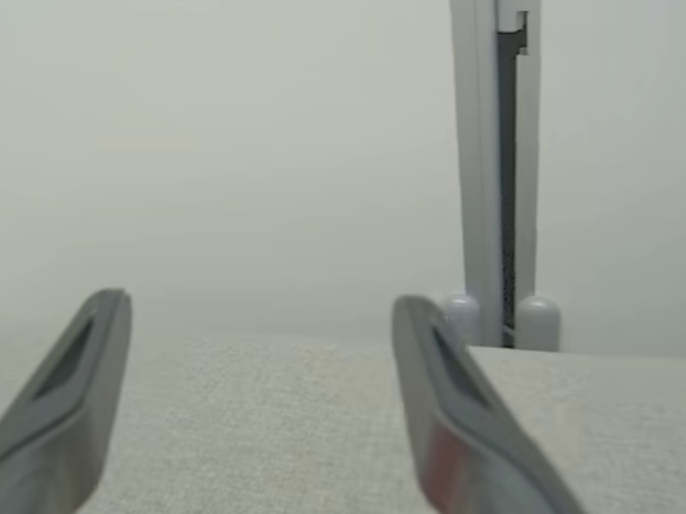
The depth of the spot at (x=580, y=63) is 55.0 cm.
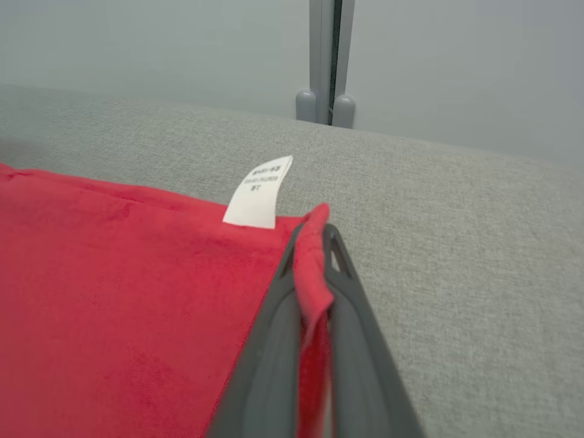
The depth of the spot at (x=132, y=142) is 25.1 cm.
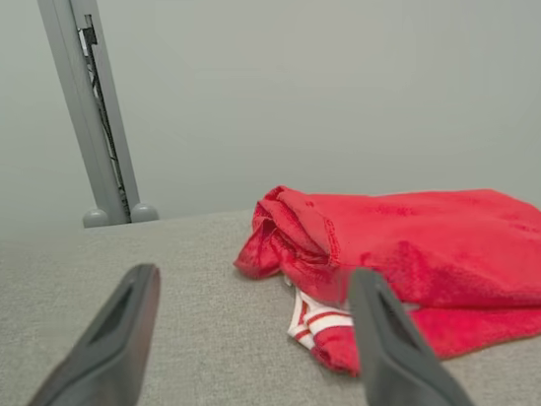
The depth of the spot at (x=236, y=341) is 26.6 cm.
